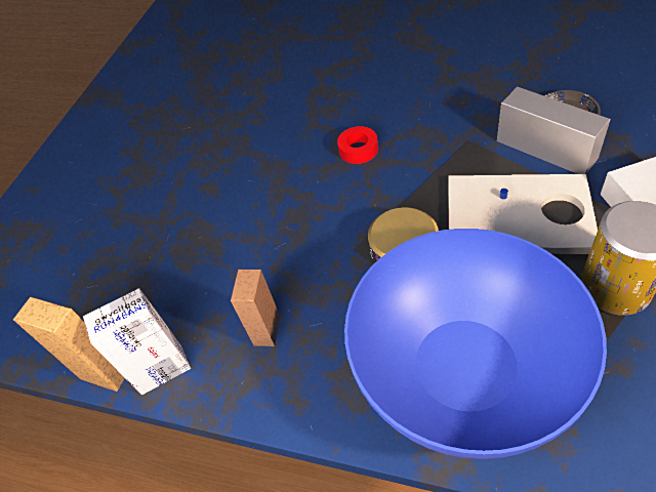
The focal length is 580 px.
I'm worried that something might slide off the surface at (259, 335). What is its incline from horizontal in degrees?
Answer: around 90°
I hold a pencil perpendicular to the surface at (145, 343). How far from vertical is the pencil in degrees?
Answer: around 90°
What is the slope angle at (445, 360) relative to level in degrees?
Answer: around 0°
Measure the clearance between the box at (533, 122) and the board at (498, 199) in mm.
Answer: around 8 millimeters
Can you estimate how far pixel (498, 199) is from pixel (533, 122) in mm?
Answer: around 113 millimeters
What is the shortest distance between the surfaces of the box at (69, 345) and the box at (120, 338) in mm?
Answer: around 5 millimeters
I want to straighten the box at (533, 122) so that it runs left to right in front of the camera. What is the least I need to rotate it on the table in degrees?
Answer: around 41°
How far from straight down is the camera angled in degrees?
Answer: around 38°
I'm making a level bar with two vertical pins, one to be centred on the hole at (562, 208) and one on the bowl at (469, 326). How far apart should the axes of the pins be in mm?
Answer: around 241 millimeters
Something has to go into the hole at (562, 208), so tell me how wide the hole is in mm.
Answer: around 50 millimeters
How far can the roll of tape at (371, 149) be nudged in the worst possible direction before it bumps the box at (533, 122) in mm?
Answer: around 167 millimeters
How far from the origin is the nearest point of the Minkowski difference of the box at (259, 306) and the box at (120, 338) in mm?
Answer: around 76 millimeters
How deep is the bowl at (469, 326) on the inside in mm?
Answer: around 80 millimeters
